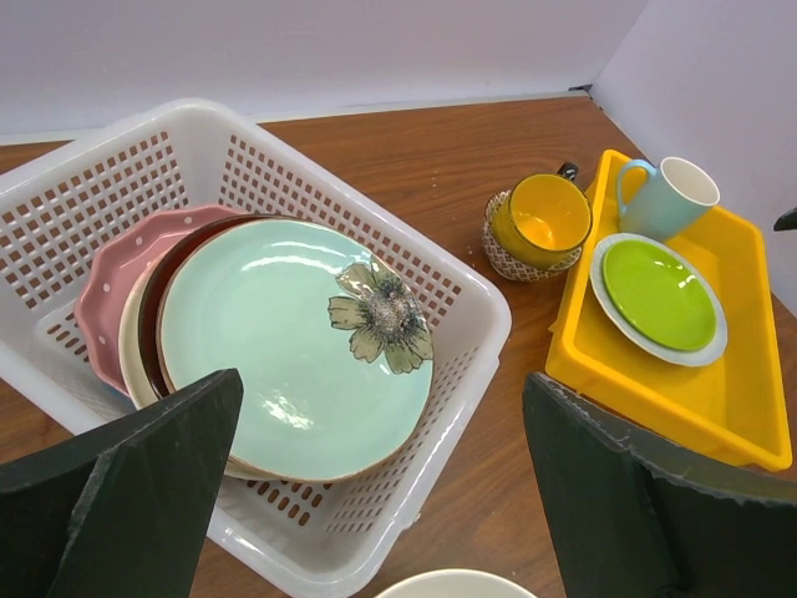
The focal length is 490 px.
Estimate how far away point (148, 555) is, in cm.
9.5
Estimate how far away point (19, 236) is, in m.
0.341
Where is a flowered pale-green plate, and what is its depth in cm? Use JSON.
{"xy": [287, 302], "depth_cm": 36.2}
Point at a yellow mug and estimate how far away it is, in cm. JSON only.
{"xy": [541, 224], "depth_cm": 53.2}
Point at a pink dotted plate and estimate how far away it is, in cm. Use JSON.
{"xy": [122, 258], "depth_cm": 37.9}
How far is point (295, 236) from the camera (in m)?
0.379
